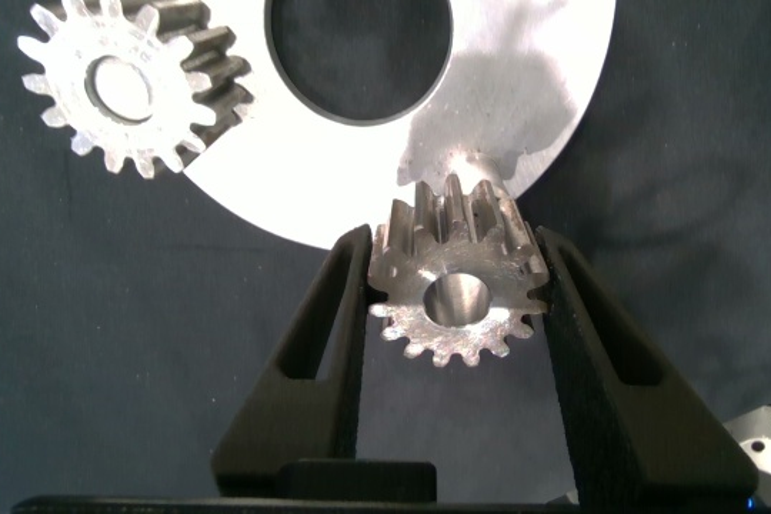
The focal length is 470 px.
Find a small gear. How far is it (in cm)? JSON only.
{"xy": [453, 286], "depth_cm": 11.3}
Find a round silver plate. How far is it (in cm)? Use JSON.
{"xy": [527, 86], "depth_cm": 13.7}
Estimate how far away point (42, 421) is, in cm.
20.9
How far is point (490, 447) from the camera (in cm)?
22.8
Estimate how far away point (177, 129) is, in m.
0.111
